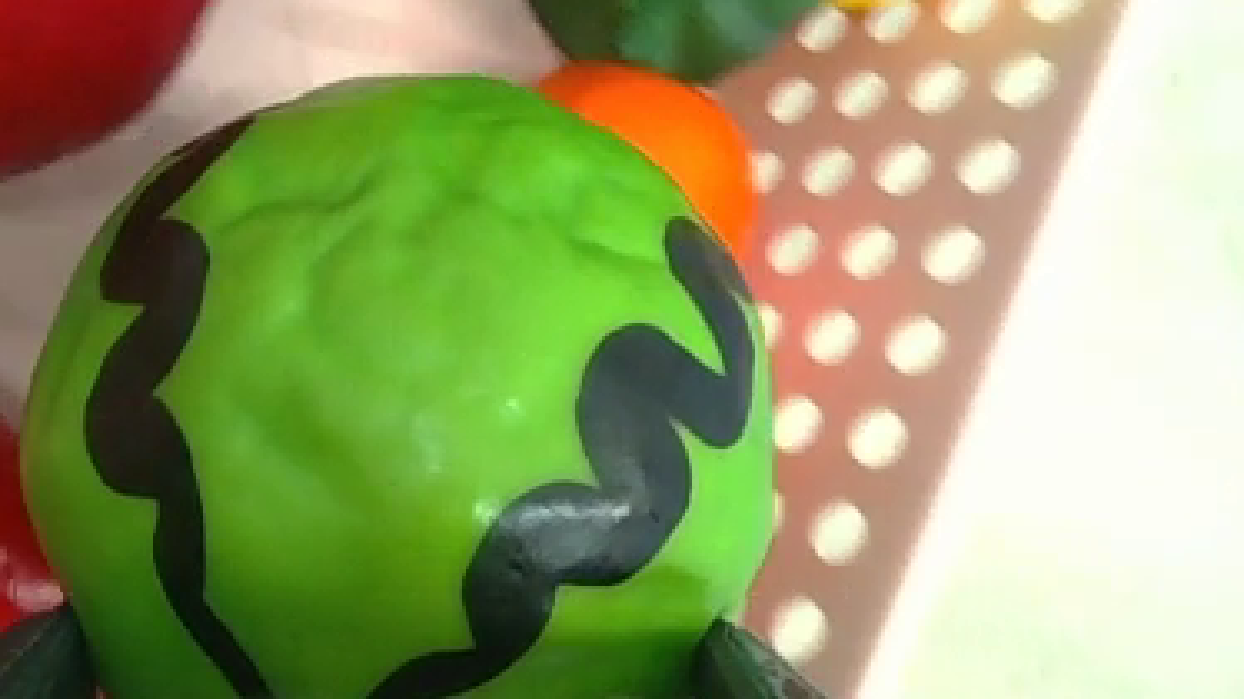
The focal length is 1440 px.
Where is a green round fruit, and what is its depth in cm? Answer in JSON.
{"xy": [400, 397], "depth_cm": 12.1}
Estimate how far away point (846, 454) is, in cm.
20.4
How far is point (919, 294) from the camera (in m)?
0.209
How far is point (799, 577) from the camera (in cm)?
19.8
